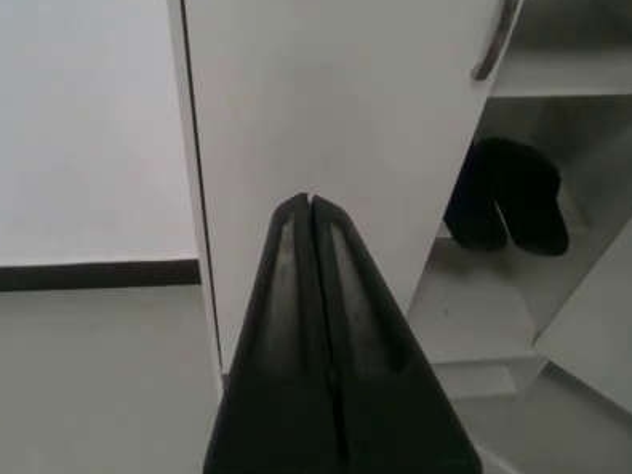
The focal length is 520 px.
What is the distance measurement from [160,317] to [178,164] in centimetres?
31.0

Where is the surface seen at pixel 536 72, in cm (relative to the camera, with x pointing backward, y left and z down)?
(-52.8, -21.2, -15.9)

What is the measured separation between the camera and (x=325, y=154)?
45.0cm

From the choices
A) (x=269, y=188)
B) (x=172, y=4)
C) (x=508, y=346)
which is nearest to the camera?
(x=172, y=4)

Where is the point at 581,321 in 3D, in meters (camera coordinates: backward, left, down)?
(-0.719, -0.345, 0.109)

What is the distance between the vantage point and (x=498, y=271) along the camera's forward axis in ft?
2.970

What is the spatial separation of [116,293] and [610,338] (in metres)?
0.786

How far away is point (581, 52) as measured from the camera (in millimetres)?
573

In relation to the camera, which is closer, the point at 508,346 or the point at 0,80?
the point at 0,80

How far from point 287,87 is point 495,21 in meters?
0.155

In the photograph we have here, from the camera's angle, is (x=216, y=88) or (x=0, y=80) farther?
(x=0, y=80)

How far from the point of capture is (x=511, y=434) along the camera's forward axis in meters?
0.875

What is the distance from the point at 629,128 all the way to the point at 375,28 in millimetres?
395

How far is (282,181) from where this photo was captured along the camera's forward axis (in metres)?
0.463

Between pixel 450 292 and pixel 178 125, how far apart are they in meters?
0.498

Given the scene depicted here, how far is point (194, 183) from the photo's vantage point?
440 mm

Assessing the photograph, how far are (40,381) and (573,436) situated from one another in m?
0.874

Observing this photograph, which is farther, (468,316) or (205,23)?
(468,316)

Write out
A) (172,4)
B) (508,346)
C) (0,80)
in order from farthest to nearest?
(508,346) → (0,80) → (172,4)

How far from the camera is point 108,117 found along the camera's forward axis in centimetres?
70.1

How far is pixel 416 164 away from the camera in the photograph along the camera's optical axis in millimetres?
479

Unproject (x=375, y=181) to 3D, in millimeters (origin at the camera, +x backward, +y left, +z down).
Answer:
(-485, -52, -51)

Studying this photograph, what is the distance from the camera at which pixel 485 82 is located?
428mm
